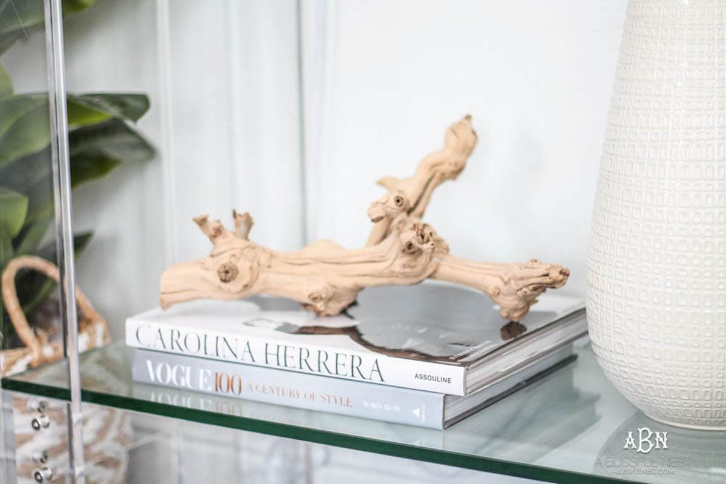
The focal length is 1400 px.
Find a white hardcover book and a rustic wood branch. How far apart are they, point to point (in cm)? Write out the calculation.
White hardcover book: pixel (369, 334), depth ≈ 121.3 cm
Rustic wood branch: pixel (369, 263), depth ≈ 124.2 cm
Difference in the image plane ≈ 6.1 cm
Depth difference = 124.2 - 121.3 = 2.9 cm
Distance = sqrt(difference in the image plane^2 + depth difference^2) = sqrt(6.1^2 + 2.9^2) = 6.8 cm
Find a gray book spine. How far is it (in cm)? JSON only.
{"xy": [289, 388], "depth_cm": 118.9}
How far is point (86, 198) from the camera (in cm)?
151.3
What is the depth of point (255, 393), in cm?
120.4
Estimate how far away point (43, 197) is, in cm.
132.6
